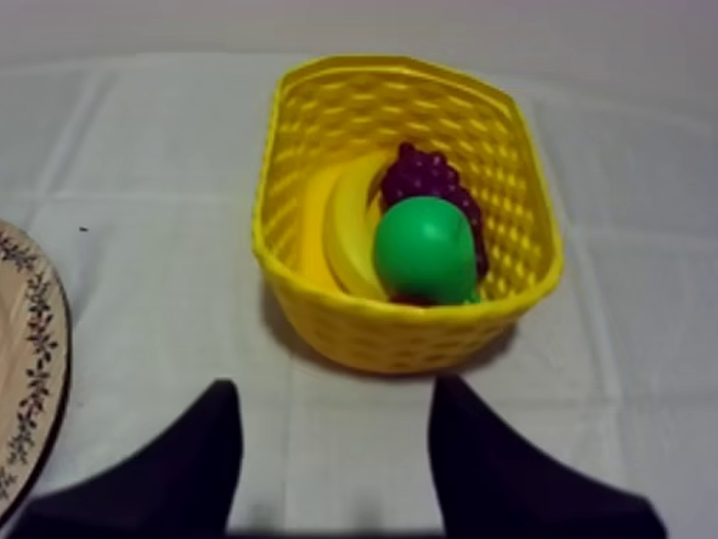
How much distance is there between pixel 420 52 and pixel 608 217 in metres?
0.27

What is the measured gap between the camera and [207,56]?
55.6 cm

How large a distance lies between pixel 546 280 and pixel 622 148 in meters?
0.33

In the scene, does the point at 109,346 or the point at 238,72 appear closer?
the point at 109,346

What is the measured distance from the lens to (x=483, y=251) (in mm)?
391

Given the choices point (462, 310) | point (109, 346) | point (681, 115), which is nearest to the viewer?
point (462, 310)

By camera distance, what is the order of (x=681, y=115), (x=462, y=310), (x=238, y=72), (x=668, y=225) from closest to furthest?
(x=462, y=310), (x=668, y=225), (x=238, y=72), (x=681, y=115)

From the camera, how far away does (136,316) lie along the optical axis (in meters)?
0.37

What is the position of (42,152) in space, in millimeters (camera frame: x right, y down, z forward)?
(-298, -110, 457)

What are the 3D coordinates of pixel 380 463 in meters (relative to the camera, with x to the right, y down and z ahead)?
(0.013, 0.120, 0.332)

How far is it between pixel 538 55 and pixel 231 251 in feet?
1.34

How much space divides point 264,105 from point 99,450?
0.34m

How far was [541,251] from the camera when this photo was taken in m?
0.34

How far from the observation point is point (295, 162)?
409 millimetres

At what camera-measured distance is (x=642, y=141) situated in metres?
0.55

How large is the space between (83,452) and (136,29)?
44.7 cm

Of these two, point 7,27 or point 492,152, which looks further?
point 7,27

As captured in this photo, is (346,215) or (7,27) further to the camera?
(7,27)

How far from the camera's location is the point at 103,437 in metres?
0.32

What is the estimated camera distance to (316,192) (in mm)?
433

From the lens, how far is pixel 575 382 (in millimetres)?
377

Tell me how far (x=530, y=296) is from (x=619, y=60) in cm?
44.5

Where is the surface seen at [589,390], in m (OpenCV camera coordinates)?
(0.167, 0.088, 0.373)
